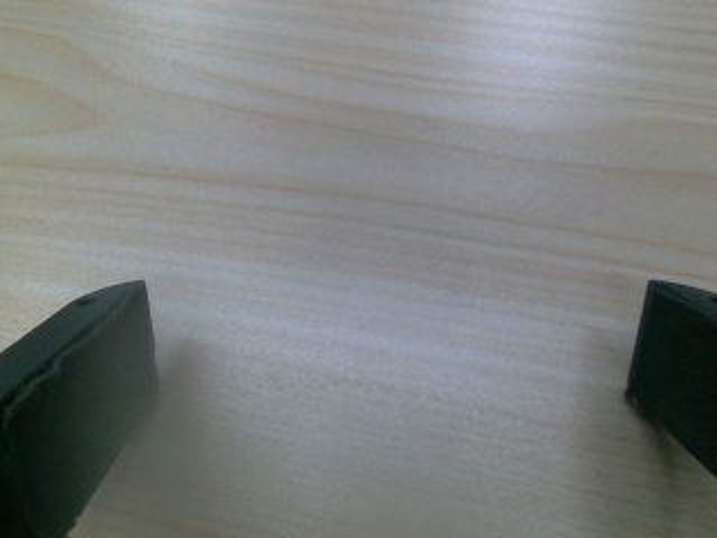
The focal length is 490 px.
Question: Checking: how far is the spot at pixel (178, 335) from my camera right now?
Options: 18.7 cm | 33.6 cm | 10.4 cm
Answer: 10.4 cm

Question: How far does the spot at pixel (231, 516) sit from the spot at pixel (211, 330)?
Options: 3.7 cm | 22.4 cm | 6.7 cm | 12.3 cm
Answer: 3.7 cm

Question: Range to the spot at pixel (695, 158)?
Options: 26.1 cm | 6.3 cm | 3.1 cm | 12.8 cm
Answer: 12.8 cm

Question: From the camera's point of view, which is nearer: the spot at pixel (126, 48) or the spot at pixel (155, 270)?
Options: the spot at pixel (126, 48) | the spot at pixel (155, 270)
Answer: the spot at pixel (155, 270)

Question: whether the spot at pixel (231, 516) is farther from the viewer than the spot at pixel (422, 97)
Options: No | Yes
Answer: No

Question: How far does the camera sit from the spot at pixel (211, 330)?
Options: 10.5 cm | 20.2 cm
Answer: 10.5 cm

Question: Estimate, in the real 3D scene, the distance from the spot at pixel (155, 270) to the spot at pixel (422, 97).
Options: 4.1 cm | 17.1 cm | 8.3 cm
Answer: 8.3 cm

